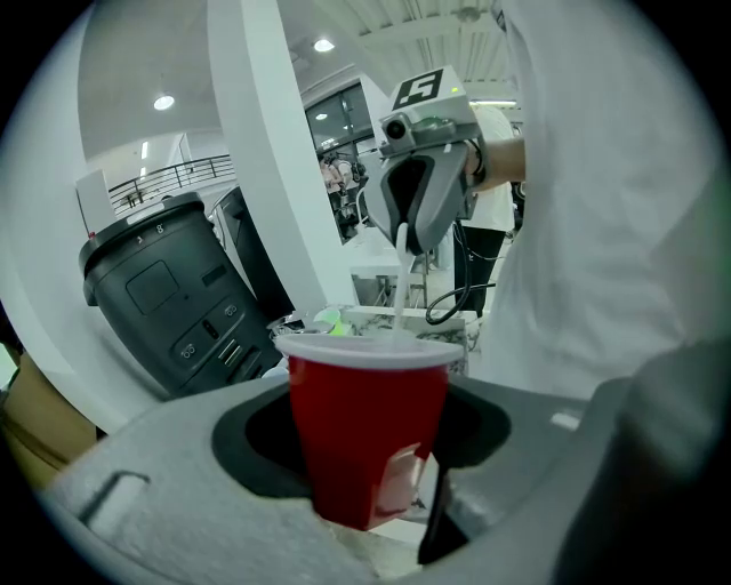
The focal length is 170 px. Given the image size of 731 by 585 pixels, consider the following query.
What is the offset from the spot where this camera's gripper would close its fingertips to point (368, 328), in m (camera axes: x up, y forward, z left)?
(-0.067, 0.409, 0.000)

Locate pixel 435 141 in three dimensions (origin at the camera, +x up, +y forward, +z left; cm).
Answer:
(13.0, 11.7, -6.1)

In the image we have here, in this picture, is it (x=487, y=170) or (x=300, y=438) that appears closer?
(x=300, y=438)

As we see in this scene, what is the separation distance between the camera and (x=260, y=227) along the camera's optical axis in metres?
0.586

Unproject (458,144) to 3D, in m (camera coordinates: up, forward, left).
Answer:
(0.119, 0.107, -0.076)

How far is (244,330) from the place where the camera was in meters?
0.666

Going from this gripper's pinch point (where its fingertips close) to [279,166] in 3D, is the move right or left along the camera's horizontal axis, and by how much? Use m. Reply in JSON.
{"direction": "left", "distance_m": 0.261}

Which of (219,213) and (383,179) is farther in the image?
(219,213)

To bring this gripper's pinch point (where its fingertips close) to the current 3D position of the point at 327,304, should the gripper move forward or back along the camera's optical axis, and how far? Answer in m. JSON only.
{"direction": "forward", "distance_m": 0.558}

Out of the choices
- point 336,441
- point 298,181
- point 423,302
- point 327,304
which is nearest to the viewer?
point 336,441

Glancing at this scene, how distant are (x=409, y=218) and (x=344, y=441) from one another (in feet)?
0.408

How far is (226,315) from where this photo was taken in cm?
59.1

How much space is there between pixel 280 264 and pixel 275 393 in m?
0.684

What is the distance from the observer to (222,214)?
81.0cm

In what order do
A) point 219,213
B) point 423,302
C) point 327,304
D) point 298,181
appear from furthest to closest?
1. point 423,302
2. point 219,213
3. point 327,304
4. point 298,181

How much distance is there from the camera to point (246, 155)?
1.370 feet

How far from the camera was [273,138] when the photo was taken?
37.2 centimetres

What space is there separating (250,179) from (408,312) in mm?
672

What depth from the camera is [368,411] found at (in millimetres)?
59

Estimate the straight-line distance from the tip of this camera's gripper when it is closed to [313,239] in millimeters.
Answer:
546

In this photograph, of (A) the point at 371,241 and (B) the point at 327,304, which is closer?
(B) the point at 327,304

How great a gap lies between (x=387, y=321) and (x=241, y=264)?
1037 millimetres

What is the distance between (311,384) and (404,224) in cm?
10.0

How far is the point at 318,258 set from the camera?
60.0 centimetres

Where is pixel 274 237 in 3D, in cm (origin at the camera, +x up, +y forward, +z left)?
(19.2, 57.9, 33.5)

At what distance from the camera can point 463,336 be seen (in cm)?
35.8

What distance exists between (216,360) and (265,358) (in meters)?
0.258
